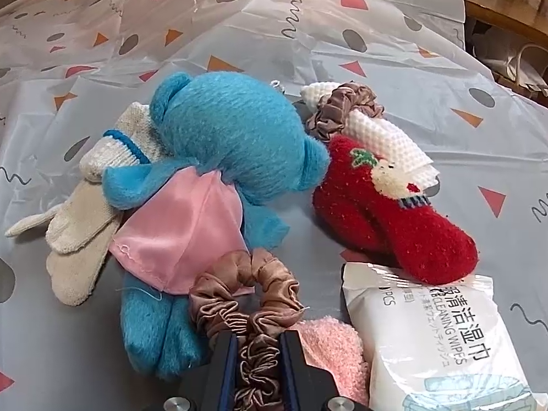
Operator: From the camera's view, does putting your hand on the left side of the red sock near (367, 199) and pushing move the red sock near (367, 199) toward the blue plush bear?
Robot: No
Operator: Dragging a cursor across the photo from the left edge to the right edge, which would it pass first, the blue plush bear or the red sock near (367, 199)?
Robot: The blue plush bear
